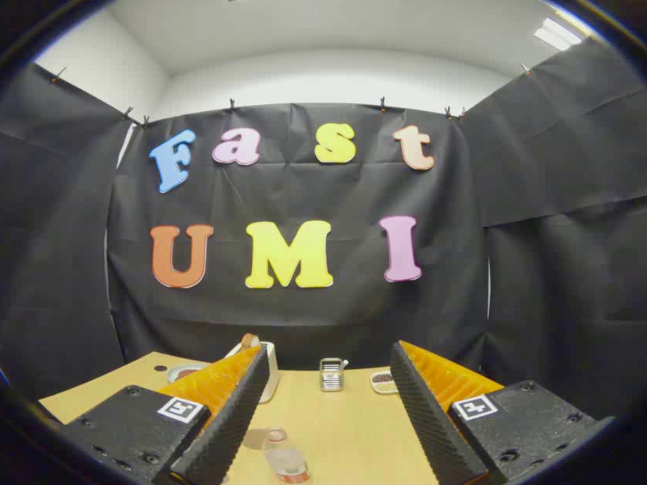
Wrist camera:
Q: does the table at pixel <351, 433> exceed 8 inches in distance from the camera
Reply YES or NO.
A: YES
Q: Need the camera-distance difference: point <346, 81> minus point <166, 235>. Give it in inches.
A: Along the optical axis, point <346, 81> is offset behind point <166, 235> by 15 inches.
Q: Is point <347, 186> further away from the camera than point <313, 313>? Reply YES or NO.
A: YES
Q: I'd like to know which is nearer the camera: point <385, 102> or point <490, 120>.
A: Of point <490, 120> and point <385, 102>, the one nearer the lens is point <490, 120>.
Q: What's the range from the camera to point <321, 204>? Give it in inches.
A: The image puts point <321, 204> at a depth of 43 inches.
